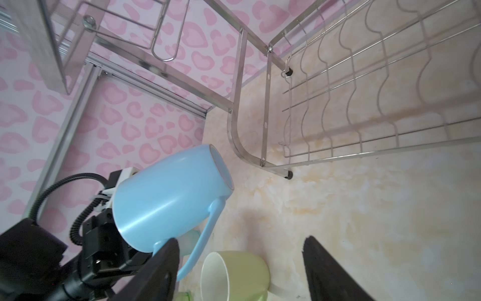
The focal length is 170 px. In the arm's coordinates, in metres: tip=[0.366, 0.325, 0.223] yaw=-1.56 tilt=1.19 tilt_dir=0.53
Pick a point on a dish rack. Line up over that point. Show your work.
Dish rack: pixel (381, 91)
Where the gripper would land: (367, 243)
Offset right in the image ≈ 0.075 m
Offset up in the image ≈ 0.184 m
Image right, in the arm's axes = (cos(yaw), sin(yaw)) = (cos(-1.56), sin(-1.56)) = (0.011, -1.000)
Image up, in the arm's axes = (-sin(yaw), cos(yaw)) = (1.000, 0.011)
Move = offset right · image right + offset up · image up = 0.075 · (0.011, -1.000) + 0.184 · (1.000, 0.011) = (0.185, -0.073) m
New position = tip + move = (0.366, 0.325) + (0.185, -0.073) = (0.551, 0.252) m
Distance to move = √(0.185² + (-0.073)²) = 0.199 m
Already lined up (within 0.02 m)? 0.199 ≥ 0.02, so no
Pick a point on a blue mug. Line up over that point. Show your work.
Blue mug: pixel (176, 193)
Where the gripper would land: (367, 243)
Offset right in the image ≈ -0.075 m
Offset up in the image ≈ 0.041 m
Image right, in the arm's axes = (cos(yaw), sin(yaw)) = (cos(-1.56), sin(-1.56)) = (0.011, -1.000)
Image up, in the arm's axes = (-sin(yaw), cos(yaw)) = (1.000, 0.011)
Move = offset right · image right + offset up · image up = -0.075 · (0.011, -1.000) + 0.041 · (1.000, 0.011) = (0.040, 0.075) m
New position = tip + move = (0.366, 0.325) + (0.040, 0.075) = (0.406, 0.400) m
Distance to move = √(0.040² + 0.075²) = 0.085 m
Already lined up (within 0.02 m)? 0.085 ≥ 0.02, so no
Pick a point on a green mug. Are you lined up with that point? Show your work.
Green mug: pixel (234, 274)
Where the gripper would land: (367, 243)
Offset right in the image ≈ -0.161 m
Offset up in the image ≈ -0.038 m
Image right, in the arm's axes = (cos(yaw), sin(yaw)) = (cos(-1.56), sin(-1.56)) = (0.011, -1.000)
Image up, in the arm's axes = (-sin(yaw), cos(yaw)) = (1.000, 0.011)
Move = offset right · image right + offset up · image up = -0.161 · (0.011, -1.000) + (-0.038) · (1.000, 0.011) = (-0.040, 0.161) m
New position = tip + move = (0.366, 0.325) + (-0.040, 0.161) = (0.326, 0.486) m
Distance to move = √((-0.040)² + 0.161²) = 0.166 m
Lined up (within 0.02 m)? 0.166 ≥ 0.02, so no
